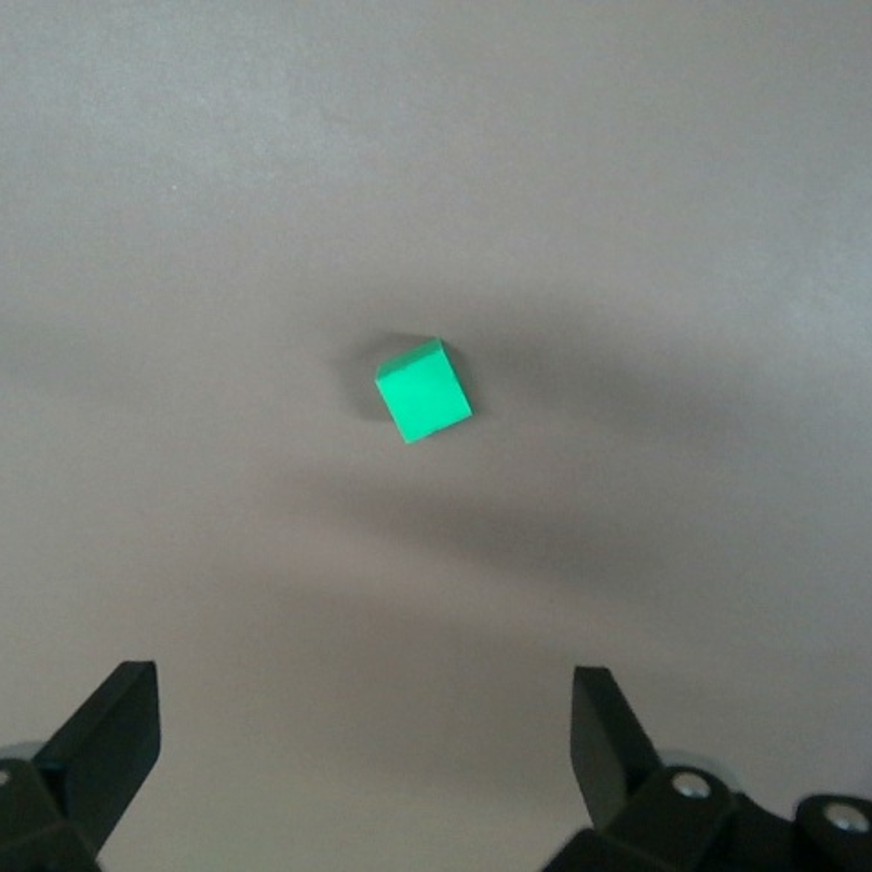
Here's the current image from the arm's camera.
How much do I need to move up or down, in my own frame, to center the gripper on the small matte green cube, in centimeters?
Up by 7.6 cm.
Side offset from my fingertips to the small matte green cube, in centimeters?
Right by 1.4 cm.
